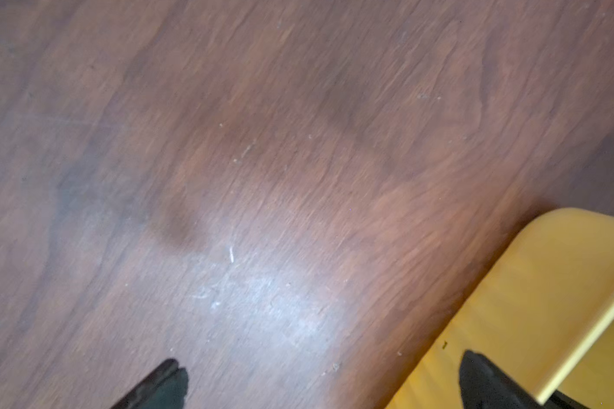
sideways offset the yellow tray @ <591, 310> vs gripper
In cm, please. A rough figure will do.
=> right 12 cm
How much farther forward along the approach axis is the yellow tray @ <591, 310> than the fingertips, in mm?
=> about 35 mm
